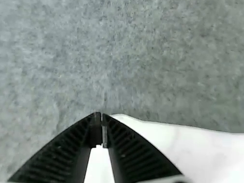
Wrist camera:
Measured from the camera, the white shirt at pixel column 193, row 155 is 17cm away.
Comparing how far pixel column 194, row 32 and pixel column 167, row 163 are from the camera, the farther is pixel column 194, row 32.
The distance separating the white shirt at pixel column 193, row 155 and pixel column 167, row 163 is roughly 9cm.
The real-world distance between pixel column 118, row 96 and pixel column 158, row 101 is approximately 3cm.
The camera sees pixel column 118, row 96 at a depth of 18cm.
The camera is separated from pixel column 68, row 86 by 17cm.
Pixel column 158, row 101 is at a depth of 18cm.
